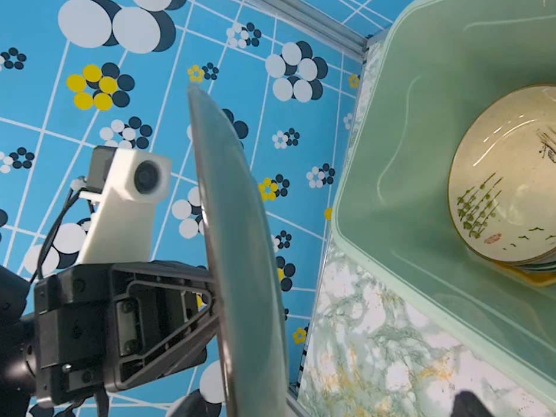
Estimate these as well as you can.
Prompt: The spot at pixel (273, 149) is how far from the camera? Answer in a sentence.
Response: Along the camera's viewing axis, the spot at pixel (273, 149) is 33 inches out.

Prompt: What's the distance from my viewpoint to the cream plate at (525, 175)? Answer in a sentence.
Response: The cream plate at (525, 175) appears at a camera distance of 15 inches.

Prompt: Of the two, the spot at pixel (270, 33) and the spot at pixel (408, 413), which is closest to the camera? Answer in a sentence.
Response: Of the spot at pixel (270, 33) and the spot at pixel (408, 413), the lower depth value goes to the spot at pixel (408, 413).

